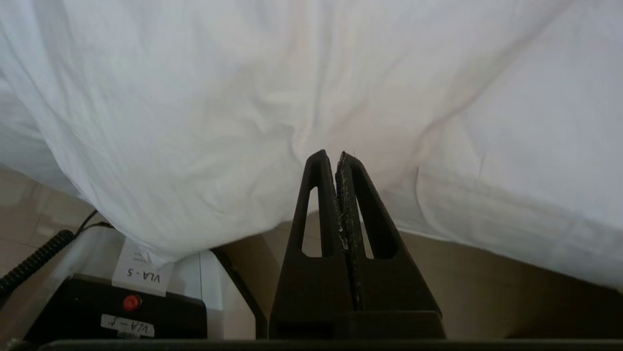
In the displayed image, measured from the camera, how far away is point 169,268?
596 mm

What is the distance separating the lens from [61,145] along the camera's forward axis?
391 millimetres

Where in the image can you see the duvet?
(204, 161)

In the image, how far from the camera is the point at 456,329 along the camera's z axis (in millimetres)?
864
